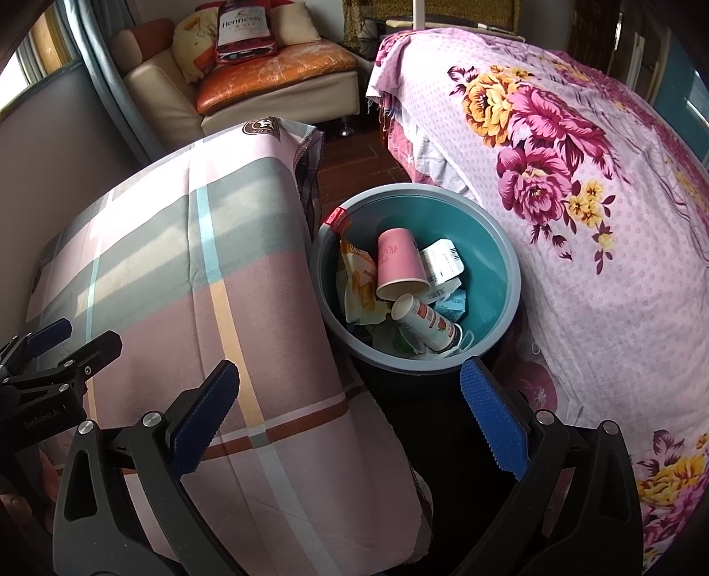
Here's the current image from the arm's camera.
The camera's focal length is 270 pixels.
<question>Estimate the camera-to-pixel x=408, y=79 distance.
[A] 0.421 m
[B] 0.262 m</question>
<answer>A</answer>
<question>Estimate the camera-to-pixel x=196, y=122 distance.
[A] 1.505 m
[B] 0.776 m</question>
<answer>B</answer>
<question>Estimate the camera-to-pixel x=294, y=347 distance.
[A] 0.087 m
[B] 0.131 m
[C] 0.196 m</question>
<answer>C</answer>
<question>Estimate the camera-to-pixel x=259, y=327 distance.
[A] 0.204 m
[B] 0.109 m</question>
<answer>A</answer>
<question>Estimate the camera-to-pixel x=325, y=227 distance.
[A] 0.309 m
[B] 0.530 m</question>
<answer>A</answer>
